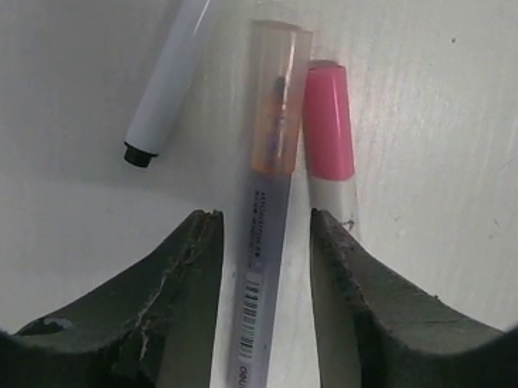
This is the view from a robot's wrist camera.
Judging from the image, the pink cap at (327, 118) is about 33mm long.
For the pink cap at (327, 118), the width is 12mm.
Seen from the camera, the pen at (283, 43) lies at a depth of 149mm.
